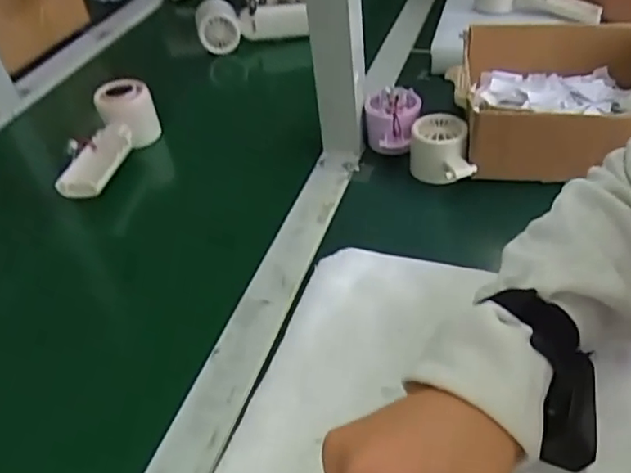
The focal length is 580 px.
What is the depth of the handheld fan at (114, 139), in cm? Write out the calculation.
Edge pixels: (140, 80), (88, 199)
Actual size ≈ 13.3 cm
Apparent size = √((140 − 88)² + (199 − 80)²) = 130 px
Depth = focal length × actual size ÷ apparent size = 580 × 13.3 ÷ 130 = 59.3 cm
